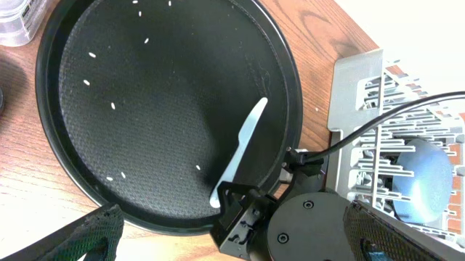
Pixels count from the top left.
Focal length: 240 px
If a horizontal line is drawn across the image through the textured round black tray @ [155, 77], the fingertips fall below it.
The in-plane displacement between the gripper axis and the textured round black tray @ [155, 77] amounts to 0.097 m left and 0.004 m up.
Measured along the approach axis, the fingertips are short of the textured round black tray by 0.222 m.
